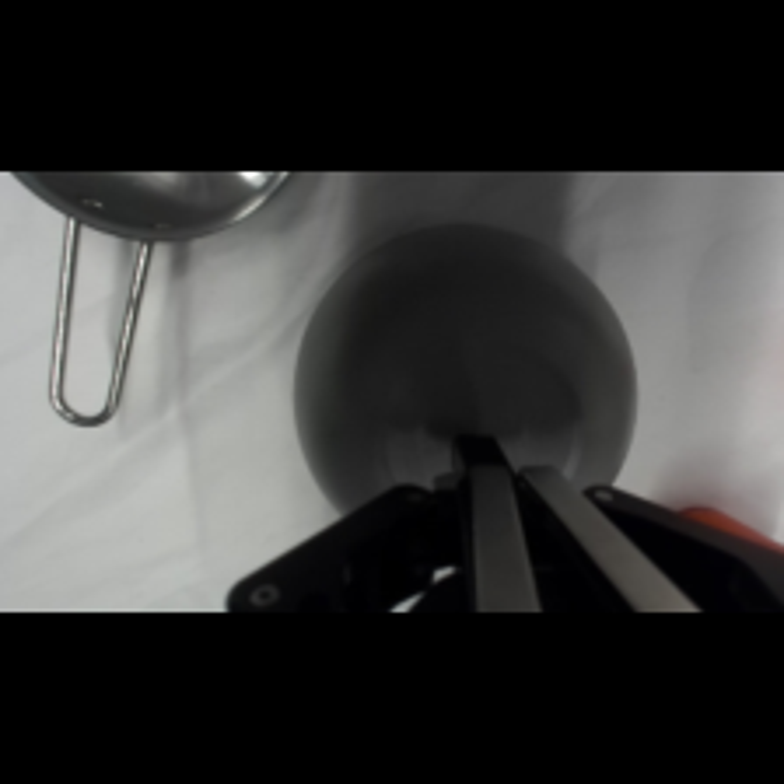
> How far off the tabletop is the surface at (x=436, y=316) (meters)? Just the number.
0.060
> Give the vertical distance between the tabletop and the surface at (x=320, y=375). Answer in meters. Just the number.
0.052
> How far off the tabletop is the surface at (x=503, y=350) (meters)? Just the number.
0.062
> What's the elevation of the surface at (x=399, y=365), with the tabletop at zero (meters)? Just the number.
0.064
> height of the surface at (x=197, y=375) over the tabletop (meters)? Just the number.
0.000
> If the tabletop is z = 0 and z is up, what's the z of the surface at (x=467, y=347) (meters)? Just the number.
0.065
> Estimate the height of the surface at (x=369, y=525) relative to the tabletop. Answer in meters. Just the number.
0.138
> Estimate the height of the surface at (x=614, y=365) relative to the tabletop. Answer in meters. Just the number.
0.046
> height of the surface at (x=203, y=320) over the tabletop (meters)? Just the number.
0.000
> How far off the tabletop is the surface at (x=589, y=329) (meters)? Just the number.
0.047
